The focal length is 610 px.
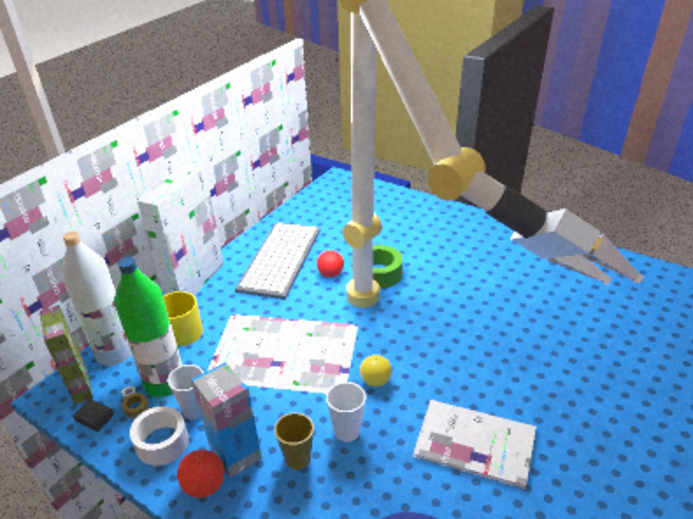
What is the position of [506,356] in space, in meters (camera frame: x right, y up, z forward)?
(0.327, -0.203, 1.274)

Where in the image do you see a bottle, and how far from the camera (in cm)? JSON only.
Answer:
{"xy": [93, 300], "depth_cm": 117.0}

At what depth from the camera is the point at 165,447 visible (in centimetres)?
104.4

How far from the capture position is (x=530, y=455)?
106.6cm

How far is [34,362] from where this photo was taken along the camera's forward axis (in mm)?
1328

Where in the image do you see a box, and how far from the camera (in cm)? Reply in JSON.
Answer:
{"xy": [181, 230], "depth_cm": 135.8}

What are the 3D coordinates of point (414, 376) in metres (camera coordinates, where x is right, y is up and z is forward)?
(0.138, -0.238, 1.235)

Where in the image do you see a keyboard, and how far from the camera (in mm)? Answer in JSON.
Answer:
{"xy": [278, 262], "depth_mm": 1538}

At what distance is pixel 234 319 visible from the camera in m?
1.39

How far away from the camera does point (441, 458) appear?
1.06m

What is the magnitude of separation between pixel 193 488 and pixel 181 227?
607mm

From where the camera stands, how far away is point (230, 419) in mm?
971

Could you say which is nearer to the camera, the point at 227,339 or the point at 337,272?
the point at 227,339

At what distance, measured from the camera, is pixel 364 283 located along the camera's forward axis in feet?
4.54

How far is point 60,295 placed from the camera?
4.392 feet

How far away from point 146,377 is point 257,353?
24.2 centimetres

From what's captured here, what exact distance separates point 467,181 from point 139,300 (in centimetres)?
59.5

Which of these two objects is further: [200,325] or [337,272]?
[337,272]

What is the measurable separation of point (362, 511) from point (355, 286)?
54.2 centimetres

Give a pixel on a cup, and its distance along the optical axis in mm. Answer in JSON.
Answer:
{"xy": [346, 400], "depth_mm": 1115}
